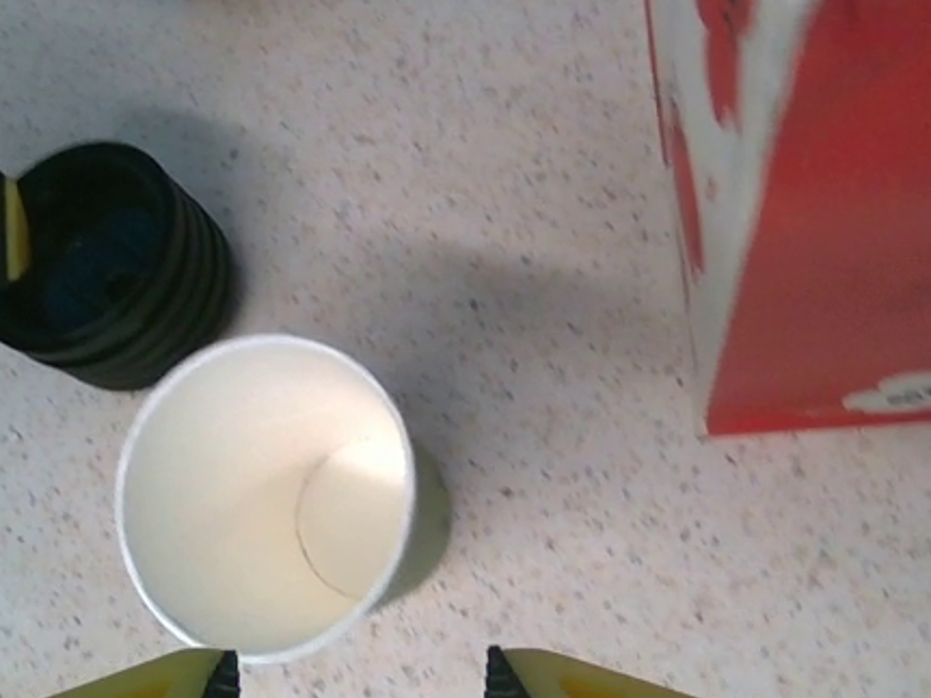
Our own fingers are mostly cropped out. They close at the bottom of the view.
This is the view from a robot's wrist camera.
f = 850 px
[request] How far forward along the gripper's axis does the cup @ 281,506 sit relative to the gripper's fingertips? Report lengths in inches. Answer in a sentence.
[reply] Only counting the approach direction, the cup @ 281,506 is forward of the fingertip plane by 8 in.
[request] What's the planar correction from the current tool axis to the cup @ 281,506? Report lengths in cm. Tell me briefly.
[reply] The gripper should go 3 cm left and 12 cm down.
